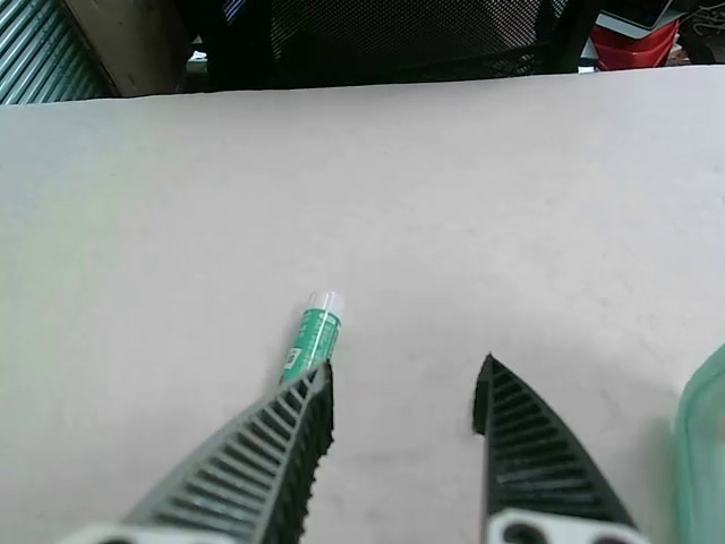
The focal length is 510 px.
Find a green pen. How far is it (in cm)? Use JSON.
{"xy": [312, 338], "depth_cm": 23.8}
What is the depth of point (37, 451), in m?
0.225
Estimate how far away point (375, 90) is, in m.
0.391
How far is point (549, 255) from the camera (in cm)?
28.6
